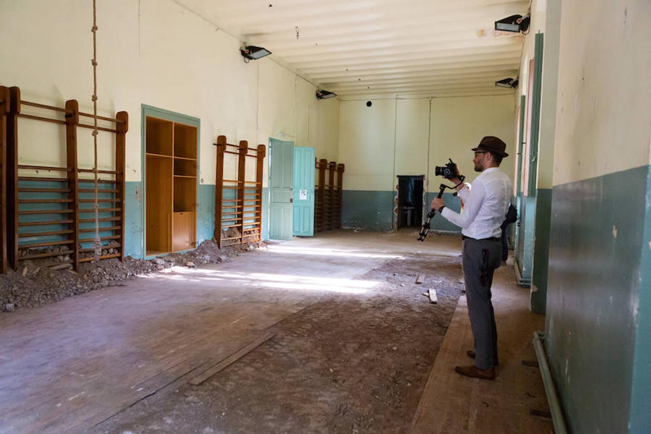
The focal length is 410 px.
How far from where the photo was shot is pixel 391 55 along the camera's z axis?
31.3 feet

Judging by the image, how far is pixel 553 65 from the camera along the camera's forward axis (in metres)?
4.25

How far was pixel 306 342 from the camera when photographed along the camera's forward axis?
3.31 meters

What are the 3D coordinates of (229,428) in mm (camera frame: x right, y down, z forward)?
(-486, 1077, 2102)

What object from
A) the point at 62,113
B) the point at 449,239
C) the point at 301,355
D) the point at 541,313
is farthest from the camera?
the point at 449,239

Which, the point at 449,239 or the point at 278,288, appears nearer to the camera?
the point at 278,288

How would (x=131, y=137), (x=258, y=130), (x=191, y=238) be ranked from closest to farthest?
1. (x=131, y=137)
2. (x=191, y=238)
3. (x=258, y=130)

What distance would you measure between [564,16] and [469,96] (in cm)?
1074

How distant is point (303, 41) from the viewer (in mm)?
8789

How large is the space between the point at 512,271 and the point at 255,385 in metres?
5.31

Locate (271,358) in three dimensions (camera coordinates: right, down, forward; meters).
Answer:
(-0.39, 1.02, 2.99)

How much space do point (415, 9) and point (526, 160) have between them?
3.25 meters

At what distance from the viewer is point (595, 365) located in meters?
1.47

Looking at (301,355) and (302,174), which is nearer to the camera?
(301,355)

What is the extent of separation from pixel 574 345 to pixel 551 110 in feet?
10.5

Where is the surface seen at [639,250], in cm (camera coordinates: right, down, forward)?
(84, 9, 110)

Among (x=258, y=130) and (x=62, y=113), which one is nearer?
(x=62, y=113)

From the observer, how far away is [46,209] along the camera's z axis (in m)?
4.87

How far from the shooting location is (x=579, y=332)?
1.77m

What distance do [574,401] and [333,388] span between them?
4.29ft

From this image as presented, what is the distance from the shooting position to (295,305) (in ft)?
14.3

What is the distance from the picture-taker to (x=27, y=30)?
4.58 metres

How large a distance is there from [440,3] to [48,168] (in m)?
6.31
